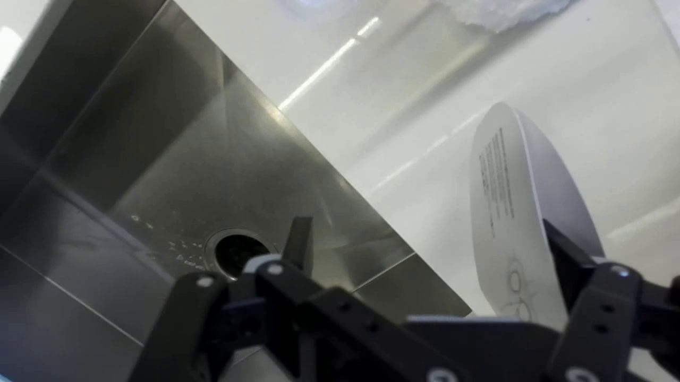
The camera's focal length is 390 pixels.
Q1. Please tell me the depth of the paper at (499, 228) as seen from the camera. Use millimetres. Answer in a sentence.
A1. Relative to the camera, the paper at (499, 228) sits at a depth of 176 millimetres.

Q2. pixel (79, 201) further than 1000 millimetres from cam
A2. No

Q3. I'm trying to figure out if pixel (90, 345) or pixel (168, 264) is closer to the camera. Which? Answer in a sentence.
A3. Looking at pixel (90, 345) and pixel (168, 264), what sits nearer the lens is pixel (168, 264).

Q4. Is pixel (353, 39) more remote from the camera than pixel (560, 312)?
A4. Yes

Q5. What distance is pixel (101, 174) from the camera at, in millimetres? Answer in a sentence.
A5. The distance between the camera and pixel (101, 174) comes out to 521 millimetres.

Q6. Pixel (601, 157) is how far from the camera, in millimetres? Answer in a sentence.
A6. The scene depth at pixel (601, 157) is 269 millimetres.

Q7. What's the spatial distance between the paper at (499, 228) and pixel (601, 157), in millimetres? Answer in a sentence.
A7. As the crow flies, the paper at (499, 228) to pixel (601, 157) is 148 millimetres.

